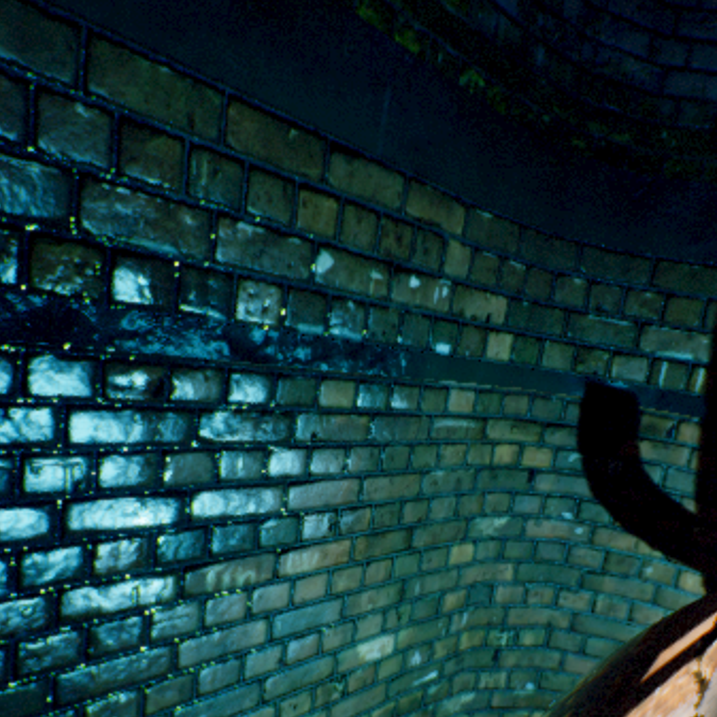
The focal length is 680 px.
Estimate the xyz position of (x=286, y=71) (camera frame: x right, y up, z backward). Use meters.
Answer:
(-0.14, 0.59, -1.61)

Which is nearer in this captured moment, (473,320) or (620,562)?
(473,320)

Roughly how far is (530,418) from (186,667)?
4.80 feet

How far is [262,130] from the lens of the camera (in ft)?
5.30

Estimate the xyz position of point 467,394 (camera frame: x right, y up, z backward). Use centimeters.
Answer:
(37, -13, -227)

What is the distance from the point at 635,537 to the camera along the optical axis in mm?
2475

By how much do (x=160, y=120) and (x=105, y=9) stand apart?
0.18 meters

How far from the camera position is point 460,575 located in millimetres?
2383

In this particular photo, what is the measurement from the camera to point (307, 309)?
176 cm

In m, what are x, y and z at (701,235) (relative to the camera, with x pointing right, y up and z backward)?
(1.23, 0.43, -2.42)

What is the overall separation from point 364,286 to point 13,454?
0.94m

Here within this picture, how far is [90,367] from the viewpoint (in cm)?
139

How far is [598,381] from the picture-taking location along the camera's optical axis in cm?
250

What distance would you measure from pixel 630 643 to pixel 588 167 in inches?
82.1

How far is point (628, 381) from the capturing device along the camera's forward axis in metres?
2.49

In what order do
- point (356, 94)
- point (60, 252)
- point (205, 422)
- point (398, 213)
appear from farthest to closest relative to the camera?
point (398, 213) > point (356, 94) > point (205, 422) > point (60, 252)

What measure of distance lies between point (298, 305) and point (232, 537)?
1.94ft

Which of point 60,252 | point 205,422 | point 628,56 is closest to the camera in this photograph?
point 60,252

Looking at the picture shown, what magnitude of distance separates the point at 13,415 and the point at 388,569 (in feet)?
4.01

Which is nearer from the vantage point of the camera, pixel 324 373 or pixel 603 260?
pixel 324 373

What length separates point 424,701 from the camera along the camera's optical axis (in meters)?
2.35

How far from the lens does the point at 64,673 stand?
1.41 meters

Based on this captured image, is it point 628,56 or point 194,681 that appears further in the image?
point 628,56
